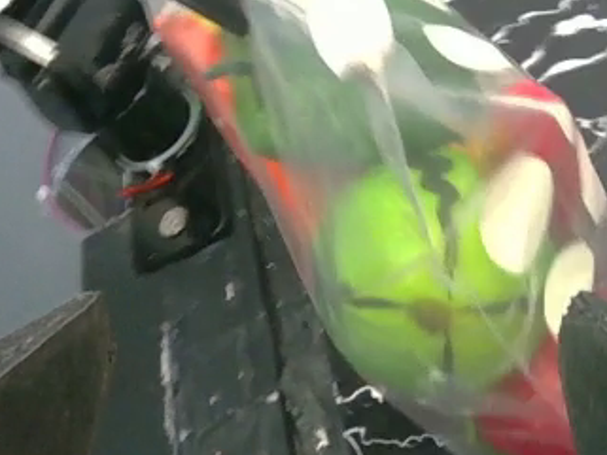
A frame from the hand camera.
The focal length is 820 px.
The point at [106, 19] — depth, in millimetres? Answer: I'd estimate 460 mm.
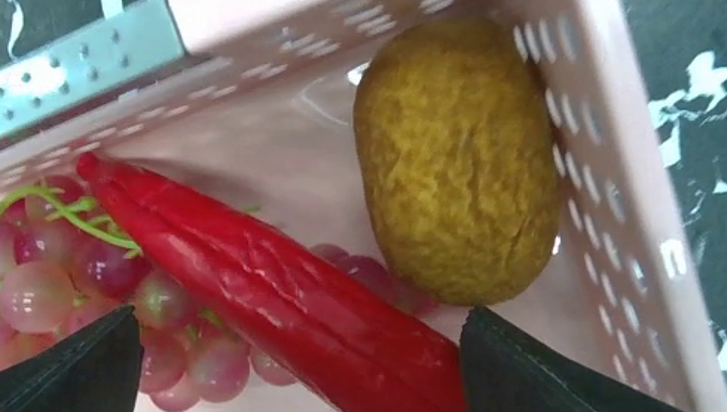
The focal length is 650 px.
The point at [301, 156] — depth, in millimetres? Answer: I'd estimate 189 mm.
